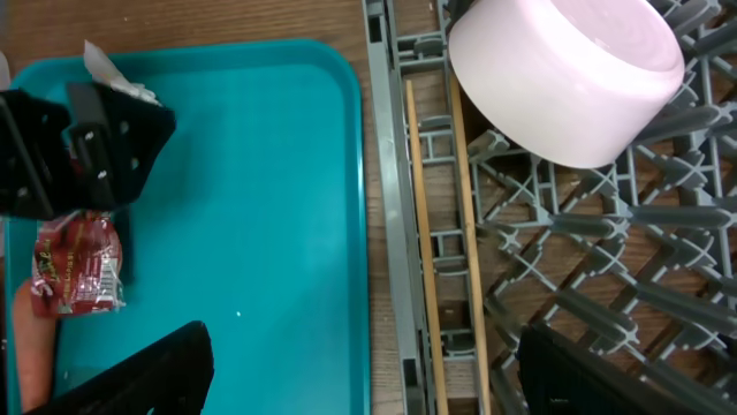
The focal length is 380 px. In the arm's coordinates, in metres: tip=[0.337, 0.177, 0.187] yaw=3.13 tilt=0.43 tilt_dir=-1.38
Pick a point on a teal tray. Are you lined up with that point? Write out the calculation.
Teal tray: pixel (249, 211)
Where the gripper would land: (388, 249)
Error right in the image ≈ -0.112 m
Error up in the image ≈ 0.028 m
Image right, in the arm's axes = (cos(yaw), sin(yaw)) = (cos(3.13), sin(3.13)) = (-1.000, 0.012)
Image up, in the arm's axes = (-sin(yaw), cos(yaw)) = (-0.012, -1.000)
Move = error right * image right + error up * image up = -0.112 * (-1.000, 0.012) + 0.028 * (-0.012, -1.000) = (0.112, -0.029) m
Goal = tip + move = (0.337, 0.177) + (0.112, -0.029) = (0.449, 0.148) m
Length of the move = sqrt(0.112^2 + (-0.029)^2) = 0.116 m
Lined up (within 0.02 m)? 0.116 >= 0.02, so no
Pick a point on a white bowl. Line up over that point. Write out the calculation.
White bowl: pixel (569, 63)
Where the gripper would land: (388, 249)
Error right in the image ≈ 0.079 m
Error up in the image ≈ 0.095 m
Image right, in the arm's axes = (cos(yaw), sin(yaw)) = (cos(3.13), sin(3.13)) = (-1.000, 0.012)
Image up, in the arm's axes = (-sin(yaw), cos(yaw)) = (-0.012, -1.000)
Move = error right * image right + error up * image up = 0.079 * (-1.000, 0.012) + 0.095 * (-0.012, -1.000) = (-0.080, -0.094) m
Goal = tip + move = (0.337, 0.177) + (-0.080, -0.094) = (0.257, 0.083) m
Length of the move = sqrt((-0.080)^2 + (-0.094)^2) = 0.123 m
Already lined up (within 0.02 m)? 0.123 >= 0.02, so no
